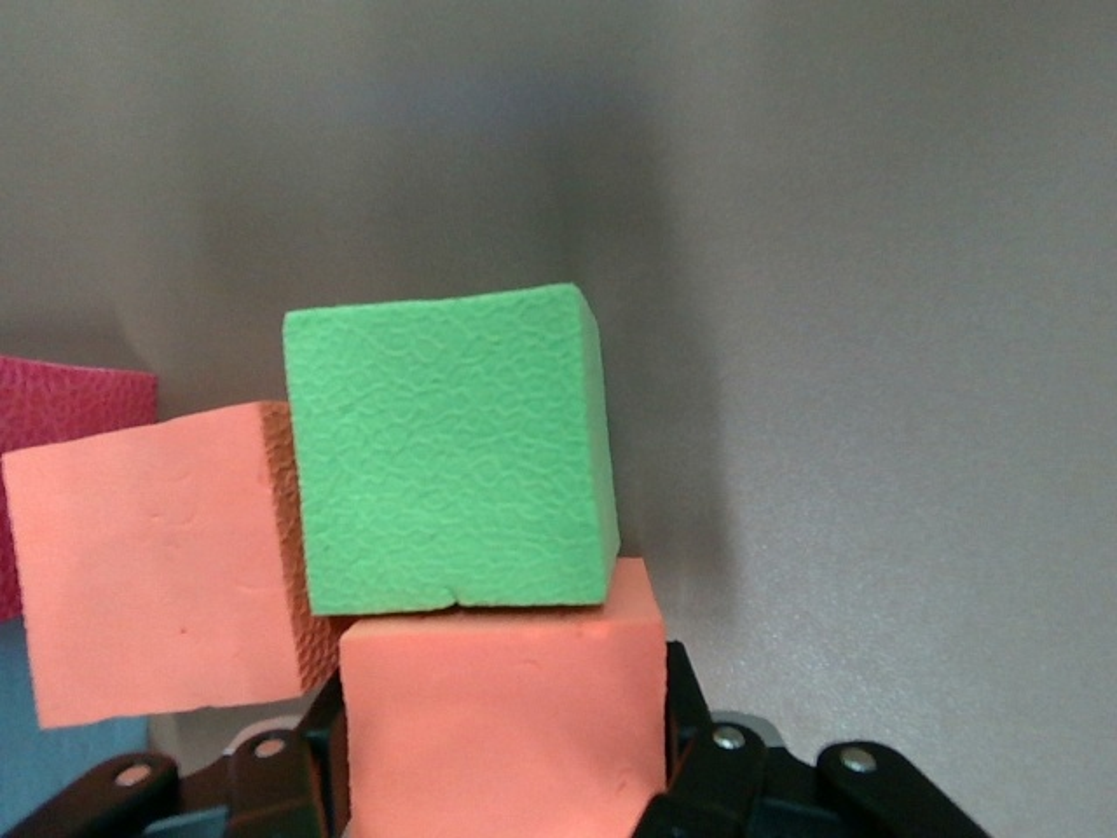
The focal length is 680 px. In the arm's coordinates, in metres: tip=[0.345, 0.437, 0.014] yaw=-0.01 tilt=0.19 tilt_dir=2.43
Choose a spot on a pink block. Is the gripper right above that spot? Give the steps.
Pink block: pixel (501, 723)
Spot straight below the gripper: (517, 667)
Offset right in the picture ≈ 0.006 m (as if seen from straight overhead; perspective puts the point's pixel left of the landing spot)
Offset up in the picture ≈ 0.004 m
Picture right, in the arm's axes = (cos(yaw), sin(yaw)) = (cos(-0.01), sin(-0.01)) = (1.000, -0.010)
Picture up, in the arm's axes = (-sin(yaw), cos(yaw)) = (0.010, 1.000)
Move = offset right * picture right + offset up * picture up = 0.006 * (1.000, -0.010) + 0.004 * (0.010, 1.000) = (0.006, 0.004) m
New position = tip + move = (0.345, 0.437) + (0.006, 0.004) = (0.351, 0.441) m
Distance to move = sqrt(0.006^2 + 0.004^2) = 0.007 m
Lined up (within 0.02 m)? 0.007 < 0.02, so yes
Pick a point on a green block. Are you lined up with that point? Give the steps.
Green block: pixel (447, 418)
Spot straight below the gripper: (517, 667)
Offset right in the picture ≈ -0.003 m
Offset up in the picture ≈ 0.060 m
Picture right, in the arm's axes = (cos(yaw), sin(yaw)) = (cos(-0.01), sin(-0.01)) = (1.000, -0.010)
Picture up, in the arm's axes = (-sin(yaw), cos(yaw)) = (0.010, 1.000)
Move = offset right * picture right + offset up * picture up = -0.003 * (1.000, -0.010) + 0.060 * (0.010, 1.000) = (-0.002, 0.060) m
New position = tip + move = (0.345, 0.437) + (-0.002, 0.060) = (0.343, 0.497) m
Distance to move = sqrt((-0.002)^2 + 0.060^2) = 0.060 m
Lined up (within 0.02 m)? 0.060 >= 0.02, so no
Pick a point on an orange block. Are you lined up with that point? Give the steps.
Orange block: pixel (157, 533)
Spot straight below the gripper: (517, 667)
Offset right in the picture ≈ -0.062 m
Offset up in the picture ≈ 0.038 m
Picture right, in the arm's axes = (cos(yaw), sin(yaw)) = (cos(-0.01), sin(-0.01)) = (1.000, -0.010)
Picture up, in the arm's axes = (-sin(yaw), cos(yaw)) = (0.010, 1.000)
Move = offset right * picture right + offset up * picture up = -0.062 * (1.000, -0.010) + 0.038 * (0.010, 1.000) = (-0.062, 0.039) m
New position = tip + move = (0.345, 0.437) + (-0.062, 0.039) = (0.283, 0.476) m
Distance to move = sqrt((-0.062)^2 + 0.039^2) = 0.073 m
Lined up (within 0.02 m)? 0.073 >= 0.02, so no
